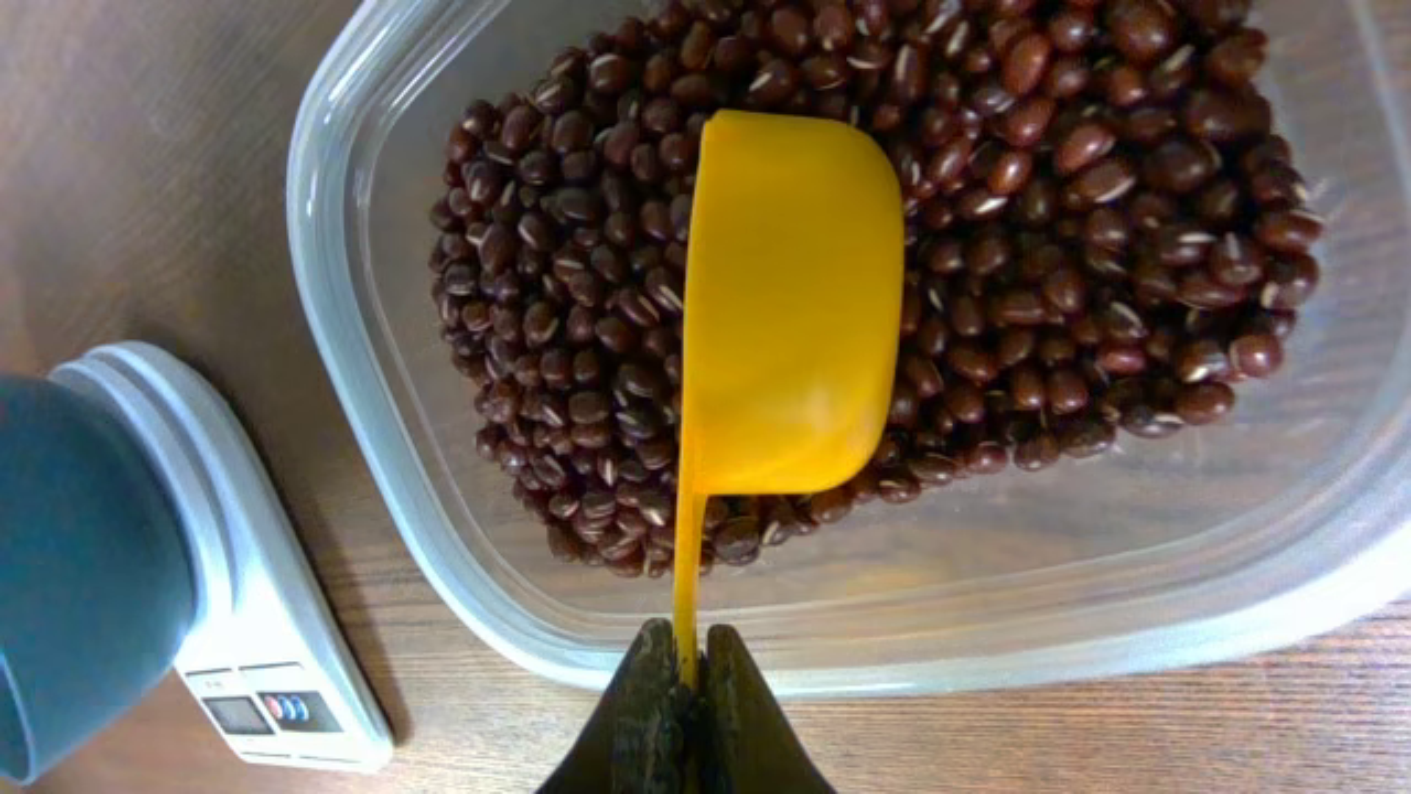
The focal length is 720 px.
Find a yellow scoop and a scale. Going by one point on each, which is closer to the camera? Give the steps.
Yellow scoop: pixel (796, 210), depth ≈ 10.2 cm
Scale: pixel (267, 664), depth ≈ 32.3 cm
Comparison: 10.2 < 32.3
Closer: yellow scoop
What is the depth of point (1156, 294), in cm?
9.8
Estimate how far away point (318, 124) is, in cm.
11.8
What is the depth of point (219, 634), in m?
0.33
